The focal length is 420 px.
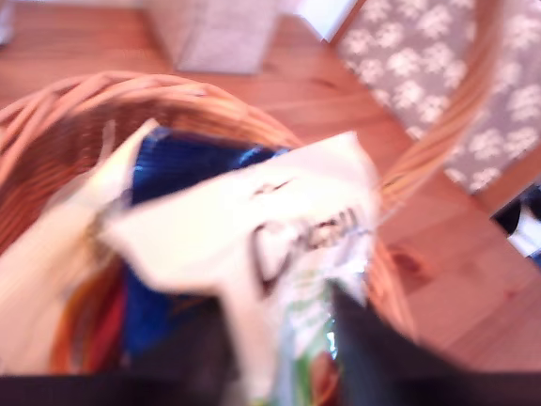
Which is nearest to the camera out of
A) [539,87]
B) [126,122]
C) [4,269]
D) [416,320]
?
[4,269]

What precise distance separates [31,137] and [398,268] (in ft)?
0.98

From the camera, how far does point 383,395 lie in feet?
0.29

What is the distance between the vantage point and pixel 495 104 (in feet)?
1.52

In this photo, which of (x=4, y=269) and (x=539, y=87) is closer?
(x=4, y=269)

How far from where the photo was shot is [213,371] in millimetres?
101

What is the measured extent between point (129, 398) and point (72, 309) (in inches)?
3.64

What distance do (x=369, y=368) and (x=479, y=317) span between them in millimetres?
326

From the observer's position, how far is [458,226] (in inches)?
17.50

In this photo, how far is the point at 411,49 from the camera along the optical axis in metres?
0.53

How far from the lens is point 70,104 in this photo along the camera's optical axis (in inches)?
7.77

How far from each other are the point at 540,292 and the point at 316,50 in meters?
0.40

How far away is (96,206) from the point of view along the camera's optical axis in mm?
164

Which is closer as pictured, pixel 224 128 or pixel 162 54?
pixel 224 128

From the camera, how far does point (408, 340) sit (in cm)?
9.2

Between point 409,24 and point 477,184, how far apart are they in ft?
0.69

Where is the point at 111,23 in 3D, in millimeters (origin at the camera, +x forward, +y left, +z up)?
(453, 170, 192)

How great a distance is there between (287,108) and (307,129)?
0.04 metres

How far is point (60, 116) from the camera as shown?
194 mm

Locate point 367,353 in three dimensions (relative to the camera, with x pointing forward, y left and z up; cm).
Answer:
(9.6, -2.2, -3.4)

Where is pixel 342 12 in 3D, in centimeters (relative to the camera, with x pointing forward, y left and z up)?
(59.1, -10.0, 26.4)

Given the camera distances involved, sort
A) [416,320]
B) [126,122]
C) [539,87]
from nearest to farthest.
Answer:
[126,122]
[416,320]
[539,87]
